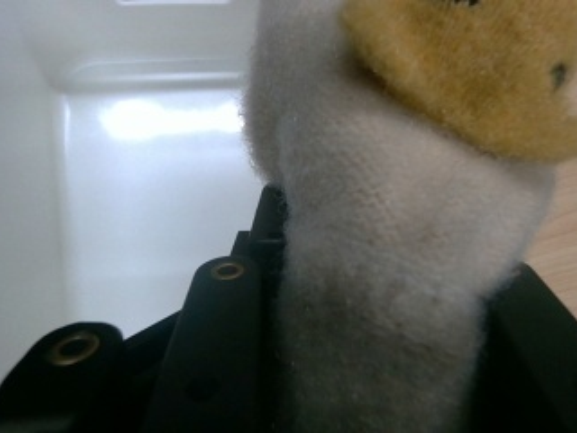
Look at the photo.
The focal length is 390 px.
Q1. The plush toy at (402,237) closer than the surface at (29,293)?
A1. Yep.

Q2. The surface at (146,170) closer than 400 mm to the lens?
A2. Yep.

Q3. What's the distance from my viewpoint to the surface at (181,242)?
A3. About 26.7 cm.

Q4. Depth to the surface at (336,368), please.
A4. About 6.7 cm.

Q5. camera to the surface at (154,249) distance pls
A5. About 26.4 cm.

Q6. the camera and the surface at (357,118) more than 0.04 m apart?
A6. Yep.

